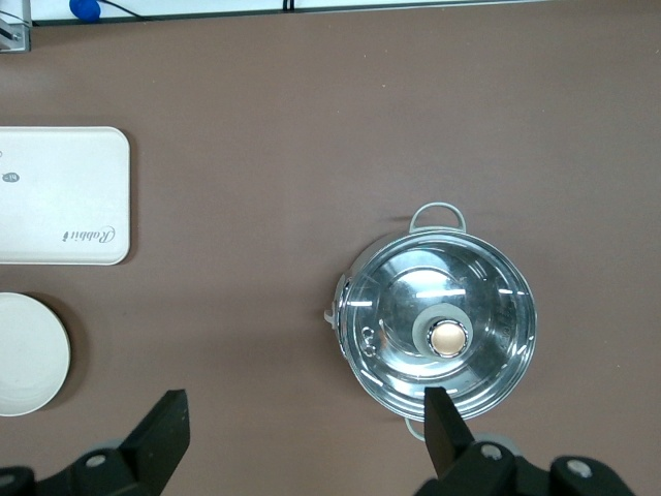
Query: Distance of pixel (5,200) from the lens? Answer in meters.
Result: 0.646
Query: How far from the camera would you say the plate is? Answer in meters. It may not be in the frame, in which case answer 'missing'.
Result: 0.649
